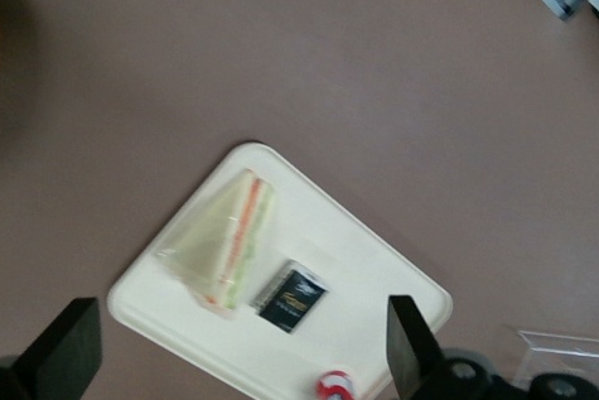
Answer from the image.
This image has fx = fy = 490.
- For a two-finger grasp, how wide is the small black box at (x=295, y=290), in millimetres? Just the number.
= 76
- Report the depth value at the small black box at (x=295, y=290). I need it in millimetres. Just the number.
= 592
